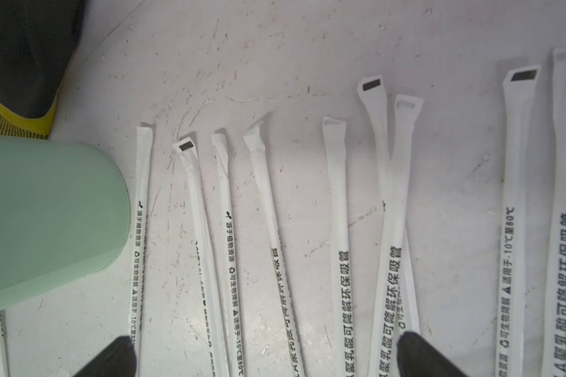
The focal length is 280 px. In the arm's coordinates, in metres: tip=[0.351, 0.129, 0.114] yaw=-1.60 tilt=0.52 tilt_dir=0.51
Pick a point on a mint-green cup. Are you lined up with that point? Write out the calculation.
Mint-green cup: at (0, 216)
Where the gripper would land: (305, 268)
Error right in the picture ≈ -0.142 m
Error up in the picture ≈ 0.036 m
Picture right, in the arm's axes = (cos(yaw), sin(yaw)) = (cos(-1.60), sin(-1.60)) = (-0.029, -1.000)
Picture up, in the arm's axes = (-sin(yaw), cos(yaw)) = (1.000, -0.029)
Move = error right * picture right + error up * picture up = -0.142 * (-0.029, -1.000) + 0.036 * (1.000, -0.029) = (0.040, 0.141) m
New position = tip + move = (0.351, 0.129) + (0.040, 0.141) = (0.391, 0.270) m
Distance to move = sqrt(0.040^2 + 0.141^2) = 0.147 m
Lined up (within 0.02 m)? 0.147 >= 0.02, so no
